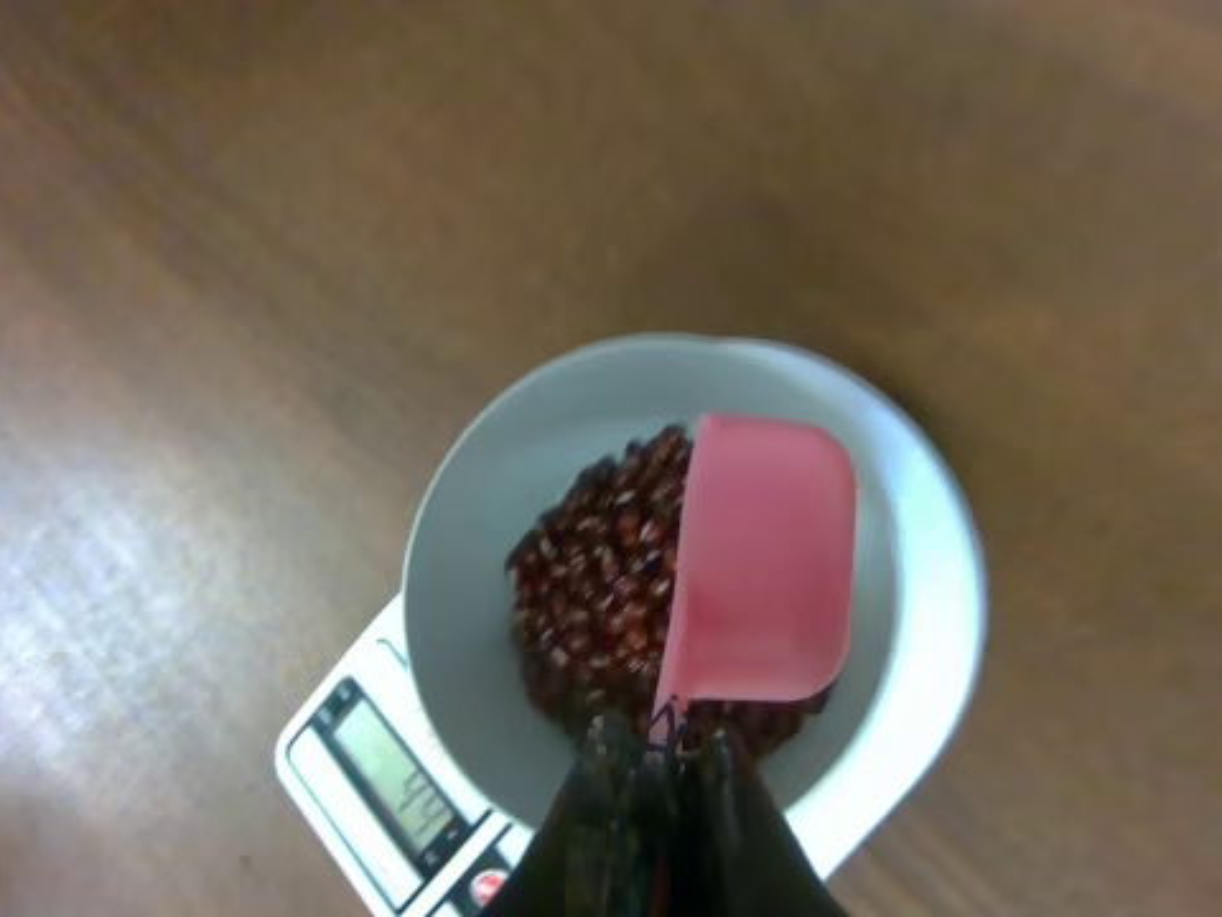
How long is the pink scoop near (757,640)? Use a full sentence.
Answer: Along its longest axis, the pink scoop near (757,640) measures 3.7 cm.
I'm about to grab the pink scoop near (757,640). How wide is it? Use a full sentence.
Answer: Measured across, the pink scoop near (757,640) comes to 2.3 cm.
Which is farther from the spot the photo was taken from, the scale near (413,831) or the pink scoop near (757,640)? Use a full sentence.
Answer: Looking at the scale near (413,831) and the pink scoop near (757,640), the one further back is the scale.
